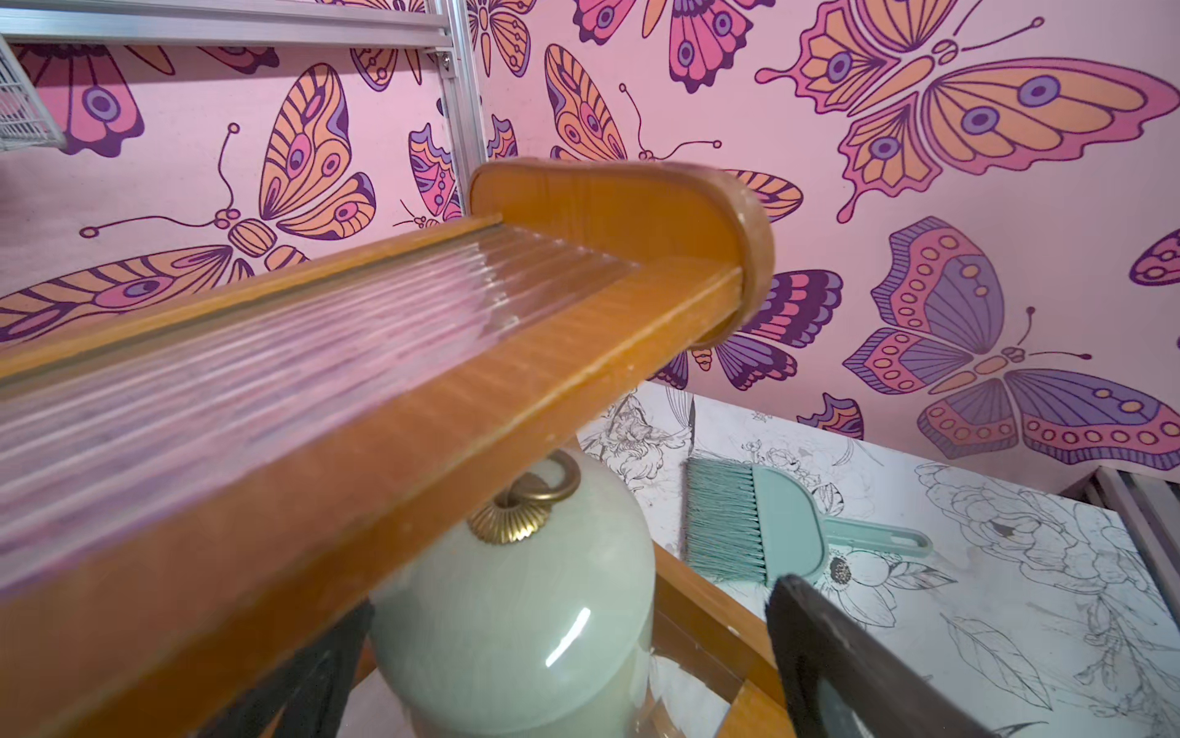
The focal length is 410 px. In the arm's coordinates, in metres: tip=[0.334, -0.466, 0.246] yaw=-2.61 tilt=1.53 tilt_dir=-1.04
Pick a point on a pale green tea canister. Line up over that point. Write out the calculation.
Pale green tea canister: pixel (511, 639)
Going straight down, the gripper lands at: (571, 595)
Gap right in the image ~ -0.013 m
Gap up in the image ~ -0.008 m
Image right, in the arm's axes = (cos(yaw), sin(yaw)) = (cos(-2.61), sin(-2.61)) = (-0.862, -0.507)
Image up, in the arm's axes = (-sin(yaw), cos(yaw)) = (0.507, -0.862)
Move = gap right * image right + gap up * image up = -0.013 * (-0.862, -0.507) + (-0.008) * (0.507, -0.862) = (0.007, 0.013) m
New position = tip + move = (0.334, -0.466) + (0.007, 0.013) = (0.341, -0.453) m
Length of the move = sqrt(0.007**2 + 0.013**2) = 0.015 m
Already lined up (within 0.02 m)? 0.015 < 0.02, so yes
